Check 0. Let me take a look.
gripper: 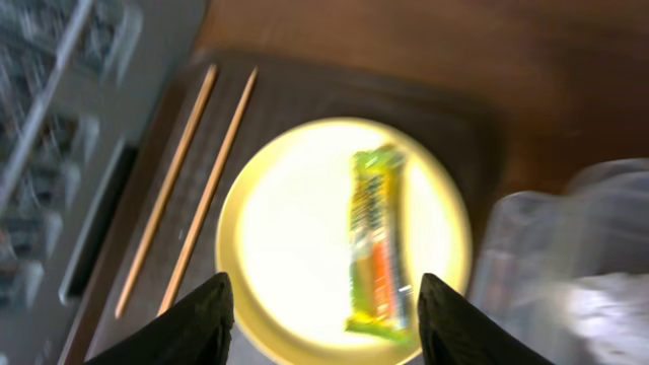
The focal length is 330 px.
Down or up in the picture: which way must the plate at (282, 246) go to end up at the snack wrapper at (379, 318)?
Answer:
Down.
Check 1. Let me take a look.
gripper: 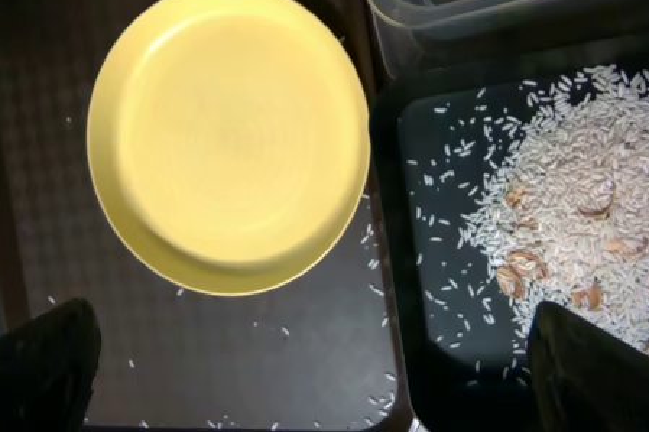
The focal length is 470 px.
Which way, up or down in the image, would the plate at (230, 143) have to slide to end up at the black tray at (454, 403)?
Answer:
Down.
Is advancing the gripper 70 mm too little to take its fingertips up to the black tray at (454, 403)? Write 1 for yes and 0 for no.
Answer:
1
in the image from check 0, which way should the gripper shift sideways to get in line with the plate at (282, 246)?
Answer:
Left.
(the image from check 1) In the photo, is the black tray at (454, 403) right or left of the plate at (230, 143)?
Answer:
Right.
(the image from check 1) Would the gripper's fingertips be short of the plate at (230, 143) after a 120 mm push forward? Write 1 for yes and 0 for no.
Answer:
1
